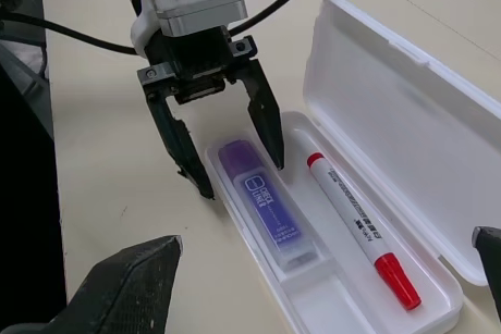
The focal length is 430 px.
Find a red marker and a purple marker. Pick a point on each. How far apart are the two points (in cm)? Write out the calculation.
Red marker: pixel (347, 206), depth ≈ 27.4 cm
Purple marker: pixel (291, 248), depth ≈ 25.7 cm
Difference in the image plane ≈ 4.4 cm
Depth difference = 27.4 - 25.7 = 1.7 cm
Distance = √(difference in the image plane² + depth difference²) = √(4.4² + 1.7²) = 4.7 cm
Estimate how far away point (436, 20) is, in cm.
44.2
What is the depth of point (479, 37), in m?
0.414
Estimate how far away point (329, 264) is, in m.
0.258
